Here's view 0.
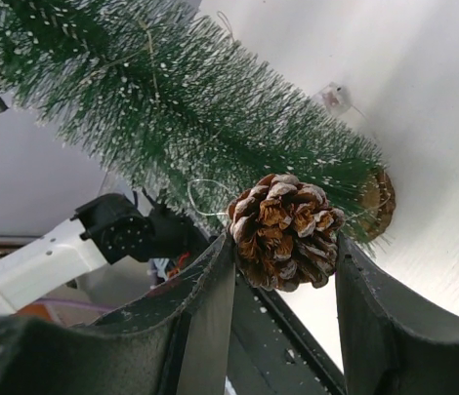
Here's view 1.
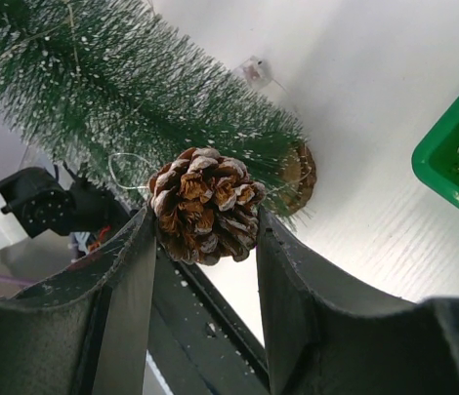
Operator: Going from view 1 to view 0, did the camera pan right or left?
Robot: Left.
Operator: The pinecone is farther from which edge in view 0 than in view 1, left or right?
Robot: Left.
